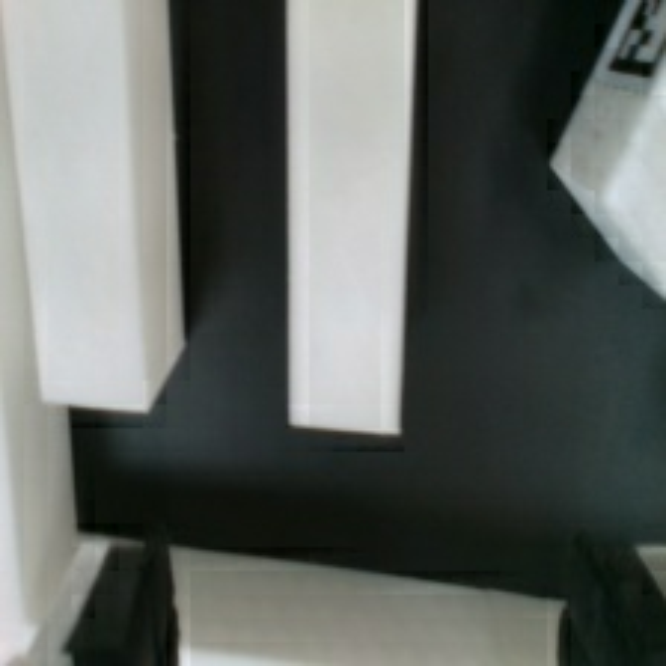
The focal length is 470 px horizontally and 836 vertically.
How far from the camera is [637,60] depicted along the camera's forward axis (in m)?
0.12

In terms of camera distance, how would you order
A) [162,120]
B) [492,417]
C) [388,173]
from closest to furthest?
[388,173], [162,120], [492,417]

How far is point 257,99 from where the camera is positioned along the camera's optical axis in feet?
0.48

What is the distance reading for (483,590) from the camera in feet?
0.56

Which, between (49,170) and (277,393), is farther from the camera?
(277,393)

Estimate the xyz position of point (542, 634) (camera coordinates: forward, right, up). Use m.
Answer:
(0.159, 0.069, -0.058)

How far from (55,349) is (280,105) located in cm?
7.5

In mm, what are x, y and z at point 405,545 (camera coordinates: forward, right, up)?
(169, 24, -44)

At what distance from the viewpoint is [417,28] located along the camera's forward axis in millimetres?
140

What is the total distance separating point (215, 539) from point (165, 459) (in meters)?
0.02

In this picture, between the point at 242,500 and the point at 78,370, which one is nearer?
the point at 78,370

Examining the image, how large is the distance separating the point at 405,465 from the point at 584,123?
0.267 ft

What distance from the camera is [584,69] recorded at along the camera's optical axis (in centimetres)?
14.0

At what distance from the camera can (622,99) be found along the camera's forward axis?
122 millimetres

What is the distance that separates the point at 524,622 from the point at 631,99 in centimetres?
9.9

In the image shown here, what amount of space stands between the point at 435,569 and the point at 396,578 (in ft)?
0.05

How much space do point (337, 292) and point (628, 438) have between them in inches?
4.23

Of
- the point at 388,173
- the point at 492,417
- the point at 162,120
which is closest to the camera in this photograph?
the point at 388,173

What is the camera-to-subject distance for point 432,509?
16.6cm

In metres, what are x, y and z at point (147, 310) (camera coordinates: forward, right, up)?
(0.132, -0.053, 0.003)

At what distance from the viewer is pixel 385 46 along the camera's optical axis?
11.3cm

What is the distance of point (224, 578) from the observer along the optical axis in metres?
0.17

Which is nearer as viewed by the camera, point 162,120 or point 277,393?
point 162,120
